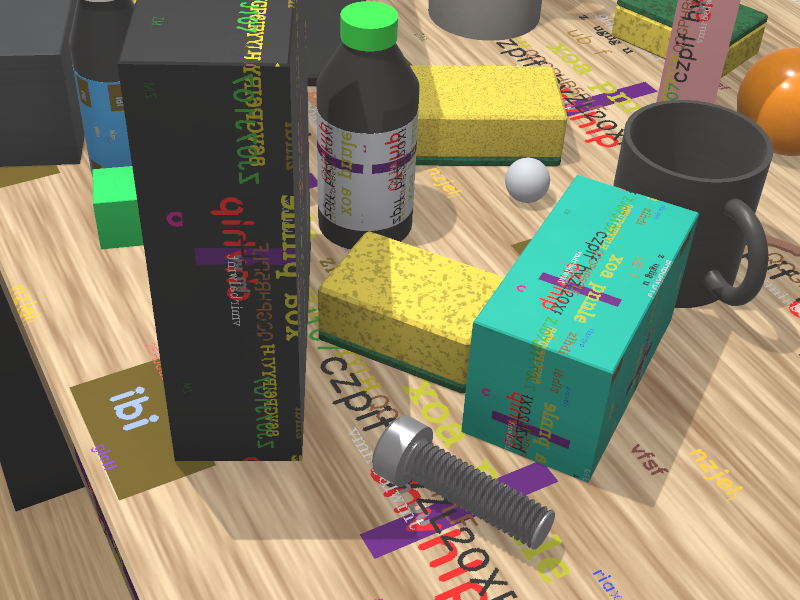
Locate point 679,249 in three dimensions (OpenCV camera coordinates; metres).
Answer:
(0.136, -0.025, 0.559)

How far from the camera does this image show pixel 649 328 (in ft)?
1.82

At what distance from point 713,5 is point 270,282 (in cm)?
34.9

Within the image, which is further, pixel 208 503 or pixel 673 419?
pixel 673 419

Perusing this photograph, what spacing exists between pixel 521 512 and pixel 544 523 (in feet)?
0.04

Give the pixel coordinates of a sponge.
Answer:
[405, 308]

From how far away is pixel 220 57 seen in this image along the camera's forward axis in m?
0.41

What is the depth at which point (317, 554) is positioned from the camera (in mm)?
507

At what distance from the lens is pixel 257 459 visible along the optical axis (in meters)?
0.54

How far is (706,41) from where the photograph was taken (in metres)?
0.68

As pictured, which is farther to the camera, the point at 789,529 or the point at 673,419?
the point at 673,419

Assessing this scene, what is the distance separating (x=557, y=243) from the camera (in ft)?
1.83

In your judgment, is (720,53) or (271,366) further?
(720,53)

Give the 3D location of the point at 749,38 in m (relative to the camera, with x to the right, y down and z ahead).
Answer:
(0.253, -0.189, 0.828)

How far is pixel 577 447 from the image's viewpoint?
0.53 meters

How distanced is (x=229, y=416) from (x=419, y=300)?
0.12 meters

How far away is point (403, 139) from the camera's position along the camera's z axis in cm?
62.5

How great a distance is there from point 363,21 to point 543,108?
0.17 metres
